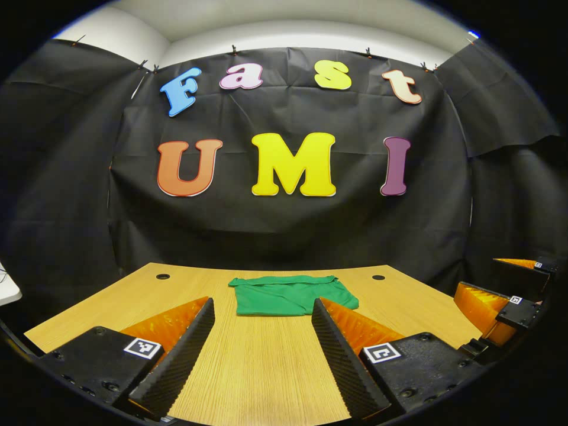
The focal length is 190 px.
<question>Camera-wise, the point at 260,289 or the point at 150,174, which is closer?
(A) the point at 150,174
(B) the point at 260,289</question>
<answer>(B)</answer>
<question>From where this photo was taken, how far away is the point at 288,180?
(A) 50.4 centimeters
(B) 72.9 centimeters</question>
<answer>(B)</answer>
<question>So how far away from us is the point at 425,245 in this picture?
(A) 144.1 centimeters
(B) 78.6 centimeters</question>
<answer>(B)</answer>
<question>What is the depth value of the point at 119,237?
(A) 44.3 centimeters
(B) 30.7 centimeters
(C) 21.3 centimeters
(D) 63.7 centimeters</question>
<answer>(D)</answer>
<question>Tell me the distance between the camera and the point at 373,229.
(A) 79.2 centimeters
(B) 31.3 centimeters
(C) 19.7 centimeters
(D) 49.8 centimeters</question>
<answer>(A)</answer>
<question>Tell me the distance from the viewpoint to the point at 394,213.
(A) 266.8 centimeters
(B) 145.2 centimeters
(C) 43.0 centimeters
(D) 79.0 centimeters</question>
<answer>(D)</answer>
